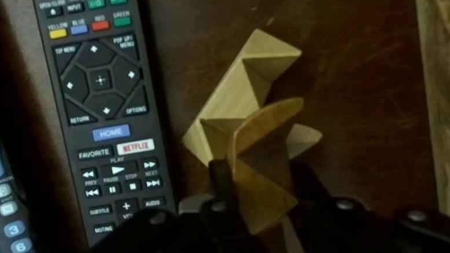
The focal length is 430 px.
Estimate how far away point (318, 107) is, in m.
0.199
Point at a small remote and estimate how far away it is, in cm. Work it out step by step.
Position in the image: (94, 37)
Edge pixels: (61, 121), (155, 100)
Size in the image = √((155 - 61)² + (121 - 100)²) = 96 px
Real size ≈ 4.3 cm
Distance = focal length · real size / size in the image = 430 · 4.3 / 96 = 19.3 cm
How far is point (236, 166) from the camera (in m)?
0.155
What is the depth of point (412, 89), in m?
0.195
